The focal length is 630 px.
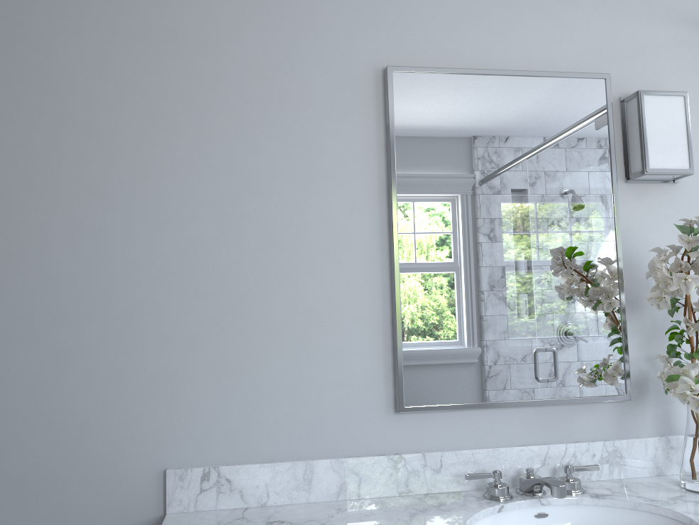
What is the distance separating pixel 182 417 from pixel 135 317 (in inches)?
11.4

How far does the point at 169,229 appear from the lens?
169 centimetres

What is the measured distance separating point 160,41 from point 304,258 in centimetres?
72

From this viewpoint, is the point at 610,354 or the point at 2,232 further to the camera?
the point at 610,354

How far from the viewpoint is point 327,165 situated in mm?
1776

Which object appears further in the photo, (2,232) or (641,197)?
(641,197)

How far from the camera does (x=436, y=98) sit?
1.82 m

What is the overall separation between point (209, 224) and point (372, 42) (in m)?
0.71

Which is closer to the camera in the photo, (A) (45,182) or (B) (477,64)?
(A) (45,182)

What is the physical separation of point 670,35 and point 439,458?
58.7 inches

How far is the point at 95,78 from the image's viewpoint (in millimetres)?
1697

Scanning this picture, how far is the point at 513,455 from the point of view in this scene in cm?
177

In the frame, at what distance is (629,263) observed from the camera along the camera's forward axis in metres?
1.89

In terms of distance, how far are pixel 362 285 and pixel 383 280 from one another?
6 cm

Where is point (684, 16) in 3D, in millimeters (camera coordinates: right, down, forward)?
(1066, -782, 1995)

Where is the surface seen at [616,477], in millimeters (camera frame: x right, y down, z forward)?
(766, 617, 1807)

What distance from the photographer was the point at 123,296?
65.4 inches

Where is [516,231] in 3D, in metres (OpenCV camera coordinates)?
(0.48, -0.09, 1.82)

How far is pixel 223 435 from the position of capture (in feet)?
5.48

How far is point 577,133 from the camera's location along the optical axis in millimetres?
1873

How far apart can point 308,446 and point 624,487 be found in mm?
873
